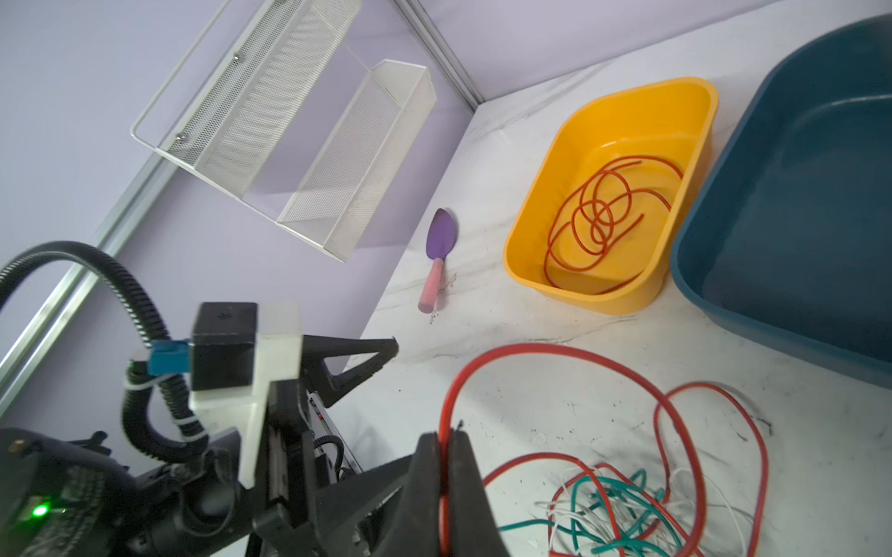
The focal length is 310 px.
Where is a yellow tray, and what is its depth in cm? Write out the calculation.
Location: (655, 119)
Endpoints: (568, 302), (655, 83)
Size in the image = √((655 − 568)² + (302 − 83)²) = 236 px
Physical size ≈ 25.0 cm
Distance from the camera = focal length × physical size / size in the image = 310 × 25.0 / 236 = 32.8 cm
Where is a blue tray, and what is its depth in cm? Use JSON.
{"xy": [782, 258], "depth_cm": 25.4}
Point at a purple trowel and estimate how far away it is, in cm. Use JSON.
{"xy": [441, 235], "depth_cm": 58.4}
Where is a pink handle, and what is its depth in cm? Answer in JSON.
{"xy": [432, 287], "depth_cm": 50.4}
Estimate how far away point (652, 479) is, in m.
0.25
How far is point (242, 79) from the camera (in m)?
0.47
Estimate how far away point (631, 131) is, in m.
0.39
